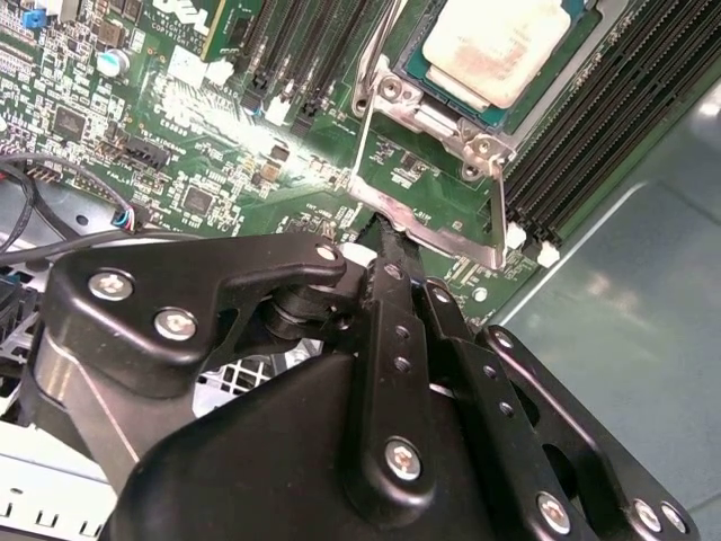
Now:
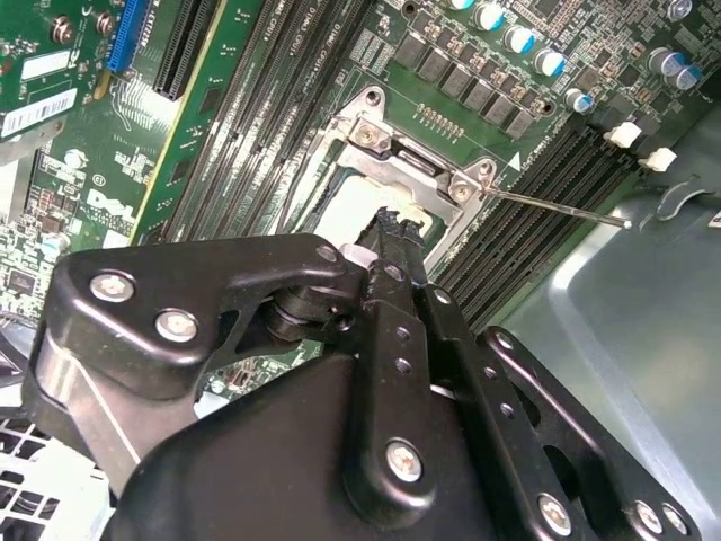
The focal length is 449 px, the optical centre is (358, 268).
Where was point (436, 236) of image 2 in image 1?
[569, 46]
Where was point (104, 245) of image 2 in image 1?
[169, 68]
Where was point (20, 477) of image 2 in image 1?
hidden
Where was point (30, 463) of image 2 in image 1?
hidden
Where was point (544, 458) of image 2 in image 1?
on the gripper
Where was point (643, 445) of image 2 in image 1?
out of view
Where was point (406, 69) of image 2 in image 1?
out of view
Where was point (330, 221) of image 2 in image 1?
[448, 21]
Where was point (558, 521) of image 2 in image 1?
on the gripper
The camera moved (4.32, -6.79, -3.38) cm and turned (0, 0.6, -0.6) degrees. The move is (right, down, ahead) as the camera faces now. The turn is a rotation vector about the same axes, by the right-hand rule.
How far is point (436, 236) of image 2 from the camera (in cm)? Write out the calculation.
Match in image 1: (569, 46)
Lens distortion: small
Without the rotation = (569, 46) rotated by (0, -0.6, 0.6) degrees = (566, 49)
Disparity in y = 49 - 236 = -187 px
Pixels from centre = 49 - 268 = -219 px
Depth = (focal length * move down - pixels from centre * move ahead) / disparity = (449 * (-6.79) - (-219) * (-3.38)) / (-187) = (-3048.71 - 740.22) / (-187) = -3788.93 / (-187) = 20.3 cm
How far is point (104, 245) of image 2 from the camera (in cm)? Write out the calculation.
Match in image 1: (169, 68)
Lens distortion: small
Without the rotation = (169, 68) rotated by (0, -0.6, 0.6) degrees = (166, 65)
Disparity in y = 65 - 245 = -180 px
Pixels from centre = 65 - 268 = -203 px
Depth = (focal length * move down - pixels from centre * move ahead) / disparity = (449 * (-6.79) - (-203) * (-3.38)) / (-180) = (-3048.71 - 686.14) / (-180) = -3734.85 / (-180) = 20.7 cm
